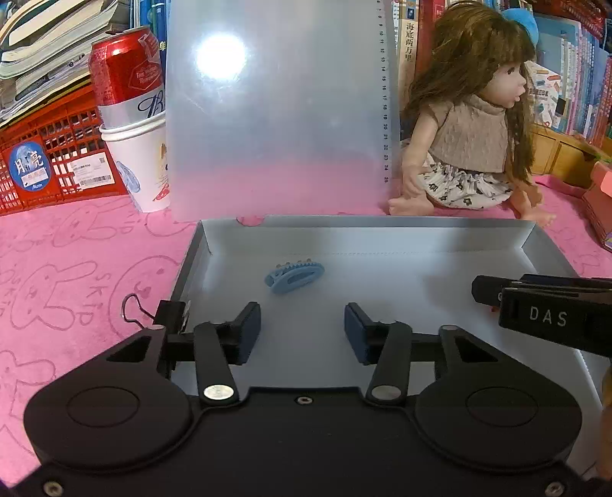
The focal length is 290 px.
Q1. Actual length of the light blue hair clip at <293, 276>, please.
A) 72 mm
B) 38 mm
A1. B)

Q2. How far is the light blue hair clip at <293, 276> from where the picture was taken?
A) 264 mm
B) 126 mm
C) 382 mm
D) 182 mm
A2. D)

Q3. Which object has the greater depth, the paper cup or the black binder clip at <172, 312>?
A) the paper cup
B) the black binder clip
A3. A)

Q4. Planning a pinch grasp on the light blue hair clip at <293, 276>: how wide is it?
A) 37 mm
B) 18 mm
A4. B)

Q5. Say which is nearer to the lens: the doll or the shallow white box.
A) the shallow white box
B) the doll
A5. A)

